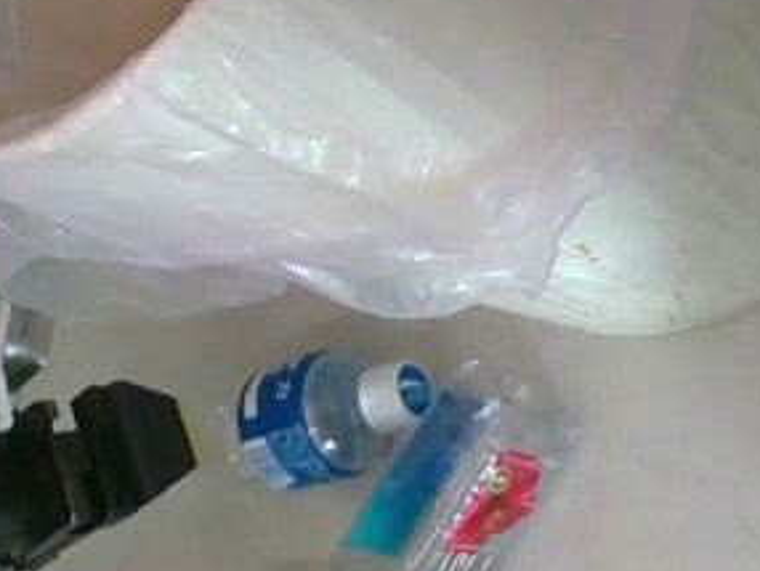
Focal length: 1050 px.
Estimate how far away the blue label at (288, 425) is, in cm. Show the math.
True size ≈ 5.7 cm
Endpoints: (275, 370), (303, 484)
Apparent size = √((303 - 275)² + (484 - 370)²) = 117 px
Distance from the camera = focal length × true size / apparent size = 1050 × 5.7 / 117 = 51.2 cm
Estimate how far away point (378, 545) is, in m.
0.453
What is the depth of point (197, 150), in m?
0.222
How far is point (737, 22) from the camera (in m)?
0.258
